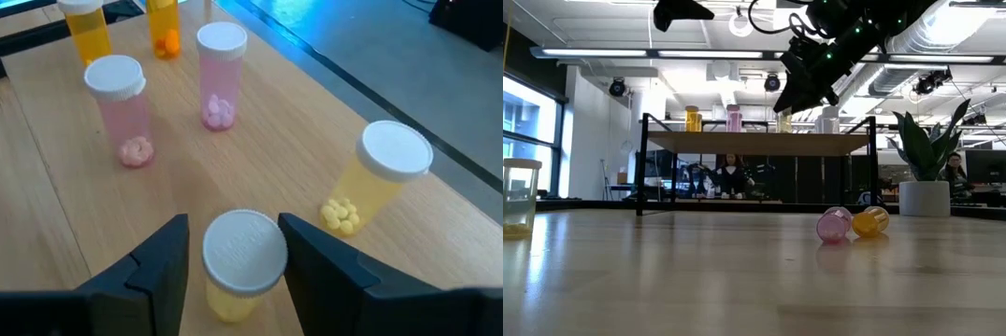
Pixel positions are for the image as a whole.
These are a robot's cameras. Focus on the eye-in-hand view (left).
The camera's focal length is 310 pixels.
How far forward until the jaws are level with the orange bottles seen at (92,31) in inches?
Around 4.8 inches

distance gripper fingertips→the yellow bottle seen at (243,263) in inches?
Around 0.9 inches

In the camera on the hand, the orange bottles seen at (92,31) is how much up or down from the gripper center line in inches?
Up by 2.8 inches

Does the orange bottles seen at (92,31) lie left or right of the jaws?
Left

